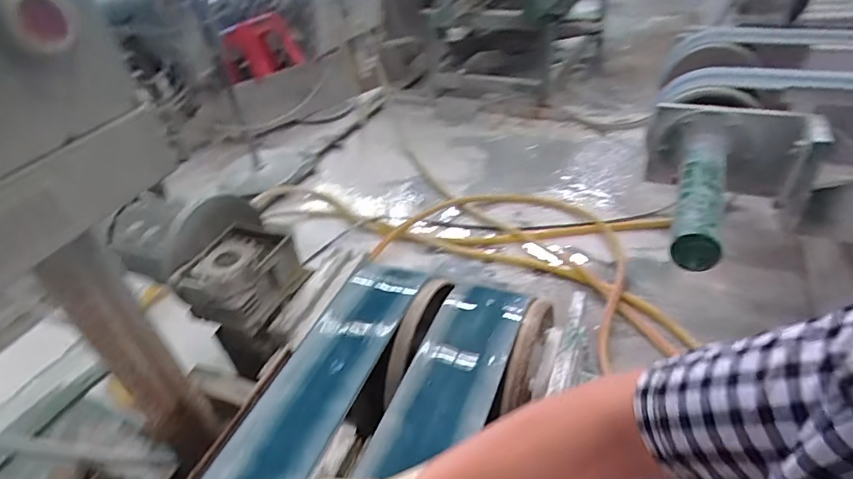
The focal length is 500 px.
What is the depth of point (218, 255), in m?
0.735
